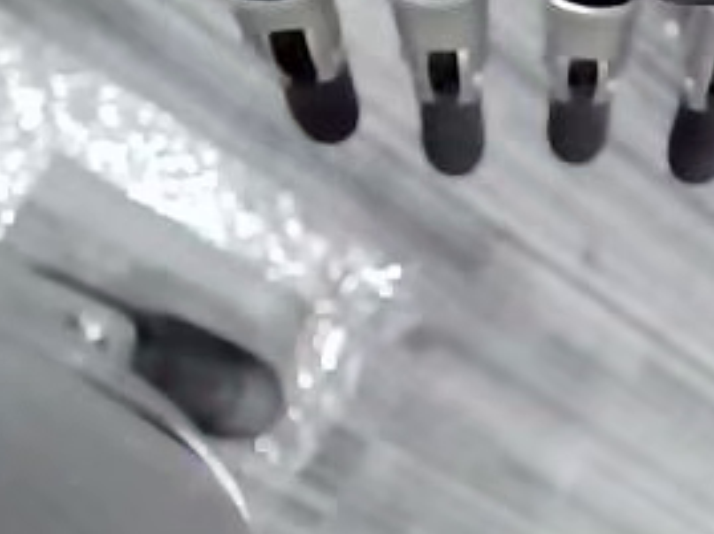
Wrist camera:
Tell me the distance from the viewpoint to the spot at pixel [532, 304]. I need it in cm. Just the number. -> 59.8
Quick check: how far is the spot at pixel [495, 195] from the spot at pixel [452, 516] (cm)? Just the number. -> 24.5
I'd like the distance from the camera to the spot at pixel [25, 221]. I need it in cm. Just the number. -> 55.9
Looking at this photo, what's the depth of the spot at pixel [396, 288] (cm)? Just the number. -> 58.6
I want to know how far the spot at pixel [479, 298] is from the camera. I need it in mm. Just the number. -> 594
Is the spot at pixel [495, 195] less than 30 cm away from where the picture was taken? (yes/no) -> No.
